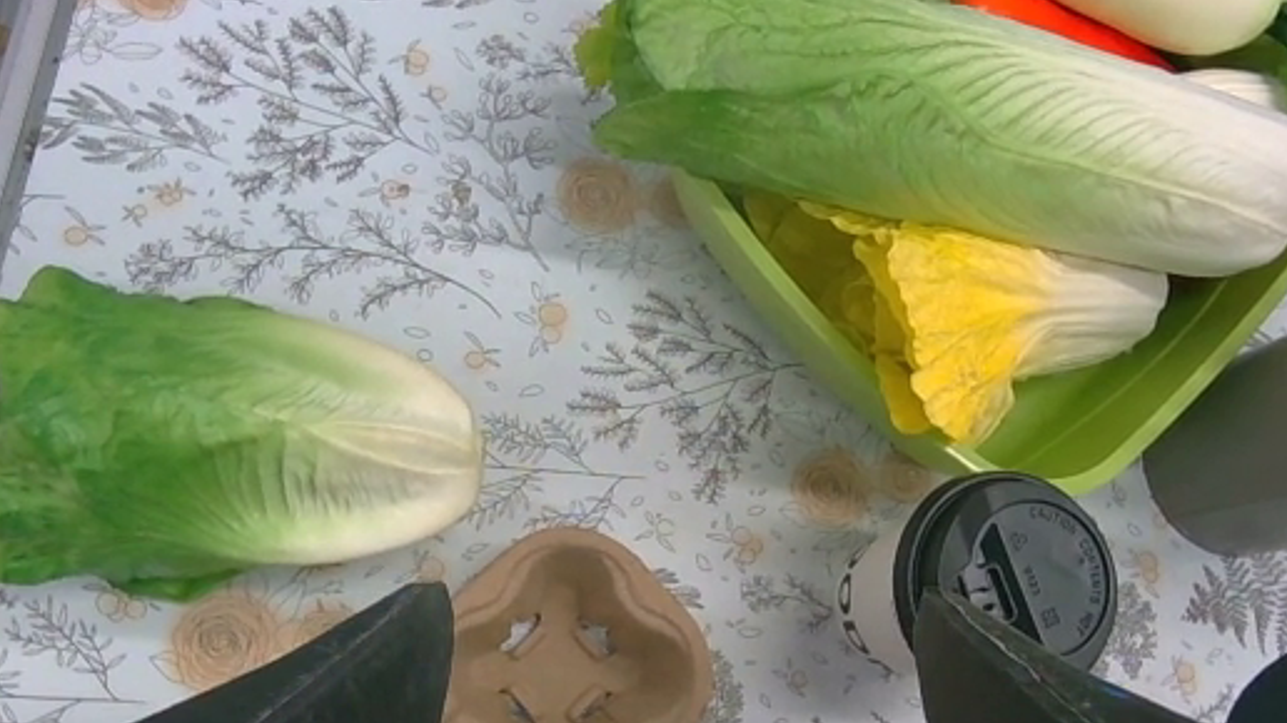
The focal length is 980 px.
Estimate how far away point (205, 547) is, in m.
0.346
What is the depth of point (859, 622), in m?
0.426
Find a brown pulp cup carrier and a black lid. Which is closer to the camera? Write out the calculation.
Brown pulp cup carrier: at (579, 671), depth ≈ 42.9 cm
Black lid: at (996, 539), depth ≈ 36.3 cm
Depths: 36.3 < 42.9
Closer: black lid
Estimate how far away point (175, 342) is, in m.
0.350
